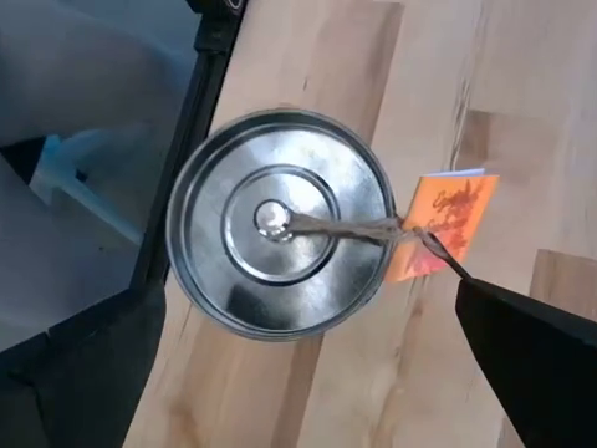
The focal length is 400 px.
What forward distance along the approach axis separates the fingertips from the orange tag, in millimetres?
Around 23 mm
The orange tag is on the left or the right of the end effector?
Right
